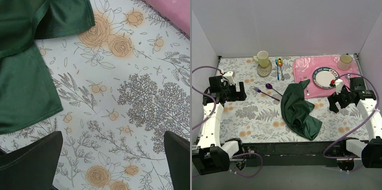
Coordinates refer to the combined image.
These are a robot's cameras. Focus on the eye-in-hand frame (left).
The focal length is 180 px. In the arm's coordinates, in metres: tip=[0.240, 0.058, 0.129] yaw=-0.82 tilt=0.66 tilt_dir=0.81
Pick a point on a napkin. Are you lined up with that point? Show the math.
Napkin: at (8, 96)
Going straight down, the gripper lands at: (117, 107)
Error right in the image: about -0.163 m
Error up in the image: about 0.017 m
Image right, in the arm's axes = (cos(yaw), sin(yaw)) = (cos(-0.82), sin(-0.82)) = (0.682, -0.731)
Image up, in the arm's axes = (-sin(yaw), cos(yaw)) = (0.731, 0.682)
Move = error right * image right + error up * image up = -0.163 * (0.682, -0.731) + 0.017 * (0.731, 0.682) = (-0.099, 0.131) m
Target = tip + move = (0.240, 0.058) + (-0.099, 0.131) = (0.141, 0.189) m
Length of the move = sqrt((-0.099)^2 + 0.131^2) = 0.164 m
Lined up (within 0.02 m)? 0.164 >= 0.02, so no
